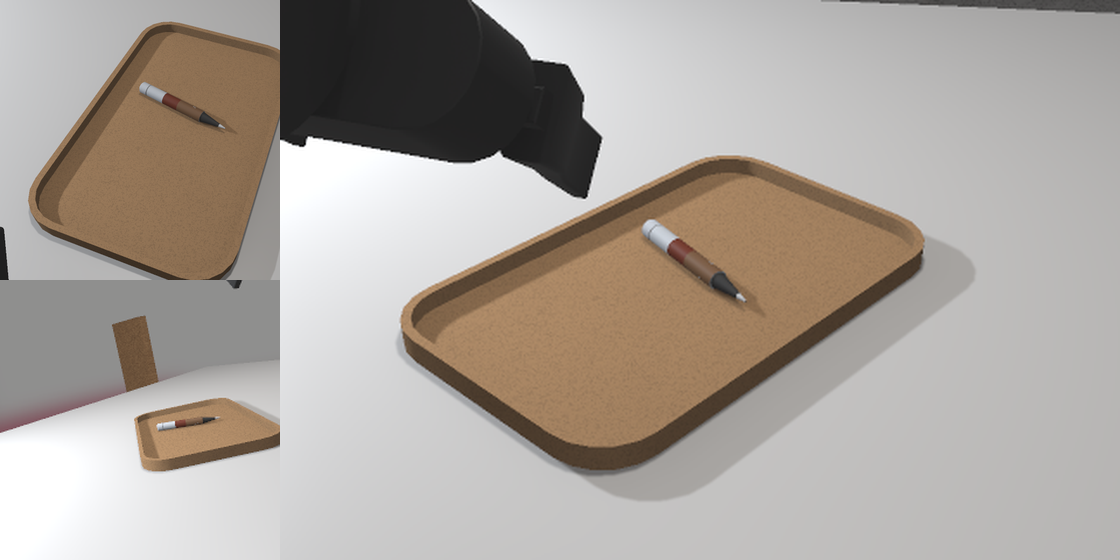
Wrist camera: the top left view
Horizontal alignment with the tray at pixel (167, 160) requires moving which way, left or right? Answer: Confirmed: left.
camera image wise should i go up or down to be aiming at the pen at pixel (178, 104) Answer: It has to go up to point at the pen at pixel (178, 104).
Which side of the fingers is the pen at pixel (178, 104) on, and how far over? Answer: For the pen at pixel (178, 104): 6 mm to the left.
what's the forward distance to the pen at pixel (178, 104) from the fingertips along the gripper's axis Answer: Approximately 253 mm.
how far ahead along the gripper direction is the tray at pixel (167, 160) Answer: Around 218 mm to go.
